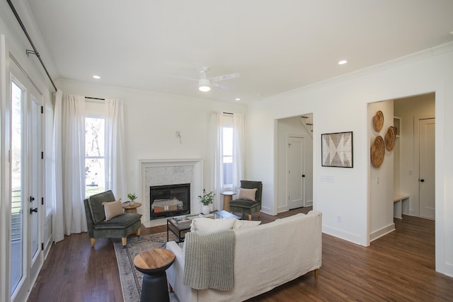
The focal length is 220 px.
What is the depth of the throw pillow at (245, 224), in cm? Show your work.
Edge pixels: (233, 224), (260, 224)
Real size ≈ 29.4 cm
Size in the image = 260 − 233 = 27 px
Depth = focal length × real size / size in the image = 220 × 29.4 / 27 = 239.6 cm
